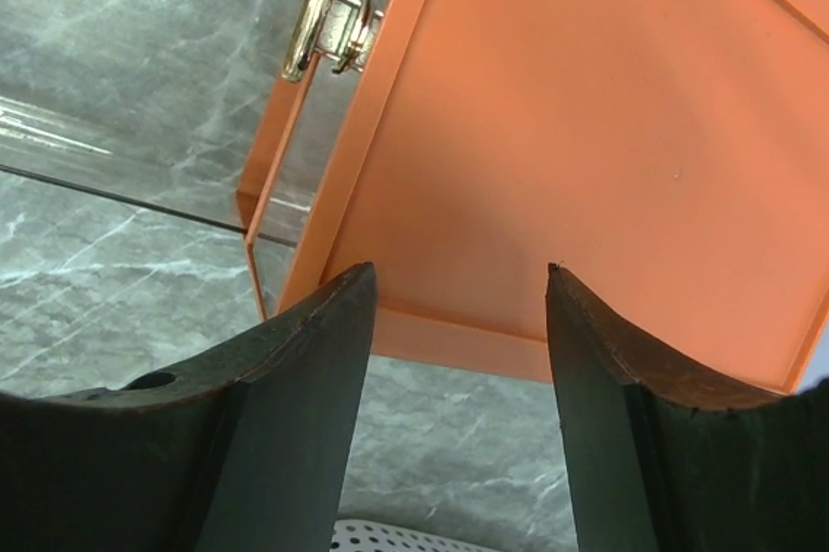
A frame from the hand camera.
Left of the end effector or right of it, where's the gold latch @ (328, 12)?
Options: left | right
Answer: left
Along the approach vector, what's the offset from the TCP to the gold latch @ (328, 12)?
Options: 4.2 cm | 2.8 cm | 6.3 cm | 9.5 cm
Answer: 6.3 cm
